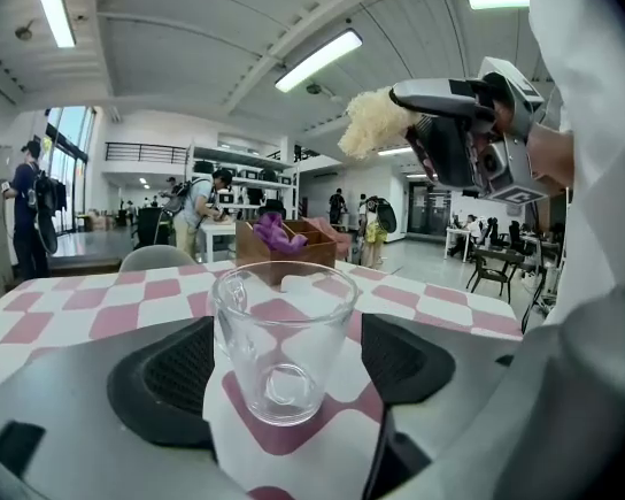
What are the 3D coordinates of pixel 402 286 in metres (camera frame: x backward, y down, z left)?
(-0.345, 0.078, -0.187)

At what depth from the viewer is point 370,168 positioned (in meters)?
5.37

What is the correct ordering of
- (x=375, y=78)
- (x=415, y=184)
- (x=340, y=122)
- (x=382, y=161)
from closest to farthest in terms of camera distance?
(x=375, y=78)
(x=340, y=122)
(x=382, y=161)
(x=415, y=184)

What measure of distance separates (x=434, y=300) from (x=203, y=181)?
2103 mm

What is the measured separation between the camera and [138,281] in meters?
0.25

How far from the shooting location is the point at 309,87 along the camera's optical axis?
163.7cm

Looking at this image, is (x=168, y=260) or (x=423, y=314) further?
(x=168, y=260)

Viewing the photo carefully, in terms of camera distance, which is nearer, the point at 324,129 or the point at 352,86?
the point at 352,86

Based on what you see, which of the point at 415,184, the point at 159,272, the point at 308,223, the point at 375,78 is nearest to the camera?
the point at 159,272

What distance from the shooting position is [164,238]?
1.97 metres

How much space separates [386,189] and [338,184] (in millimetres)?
1666

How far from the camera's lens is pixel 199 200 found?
5.032ft

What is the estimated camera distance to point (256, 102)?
233.4 centimetres

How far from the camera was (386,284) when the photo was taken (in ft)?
1.17

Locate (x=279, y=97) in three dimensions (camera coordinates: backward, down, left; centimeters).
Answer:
(-223.1, -256.1, 49.0)

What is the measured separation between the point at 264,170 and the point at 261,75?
1.54m

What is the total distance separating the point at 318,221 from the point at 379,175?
3621 mm

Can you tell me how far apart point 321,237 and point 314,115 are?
3560 millimetres

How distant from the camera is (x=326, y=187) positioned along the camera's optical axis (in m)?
6.12

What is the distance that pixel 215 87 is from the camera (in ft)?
5.78

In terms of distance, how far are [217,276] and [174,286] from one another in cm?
9.1

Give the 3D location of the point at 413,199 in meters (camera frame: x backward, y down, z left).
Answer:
(-6.214, -1.895, -3.972)

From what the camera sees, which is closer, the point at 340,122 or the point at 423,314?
the point at 423,314
